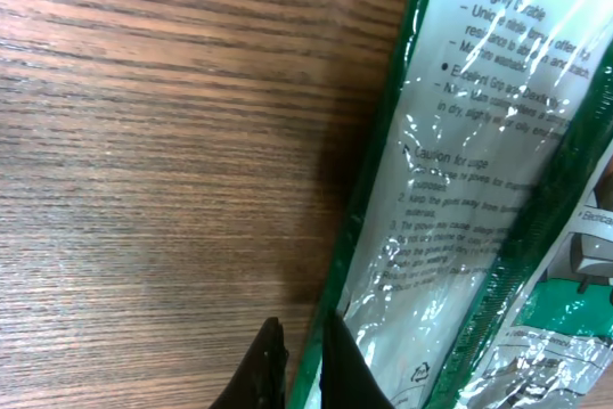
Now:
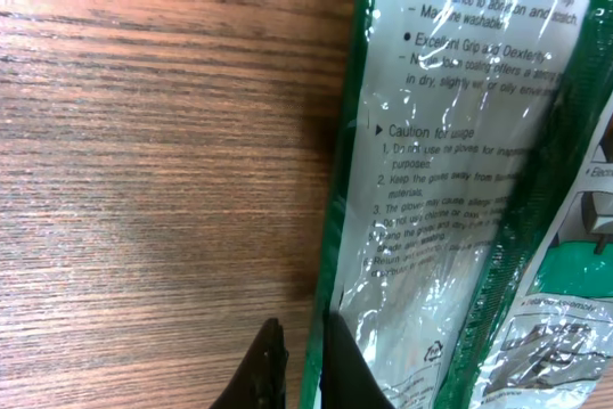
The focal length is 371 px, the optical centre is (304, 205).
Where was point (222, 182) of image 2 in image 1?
[230, 205]
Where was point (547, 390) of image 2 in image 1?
out of view
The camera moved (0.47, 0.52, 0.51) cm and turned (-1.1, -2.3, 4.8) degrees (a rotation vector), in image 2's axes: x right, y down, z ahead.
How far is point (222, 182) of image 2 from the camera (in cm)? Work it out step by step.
Match in image 1: (230, 205)
Lens distortion: small
With the camera's turn undone = (230, 205) rotated by (1.1, 2.3, -4.8) degrees = (245, 203)
Parallax in x = 245 - 222 = 23 px
Pixels from centre = 245 - 304 = -59 px
Depth = (focal length * move right - pixels from centre * move ahead) / parallax = (371 * 0.47 - (-59) * 0.51) / 23 = (174.37 - (-30.09)) / 23 = 204.46 / 23 = 8.9 cm
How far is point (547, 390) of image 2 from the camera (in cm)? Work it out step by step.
Match in image 1: out of view, so can't triangulate
Depth ≈ 12.9 cm
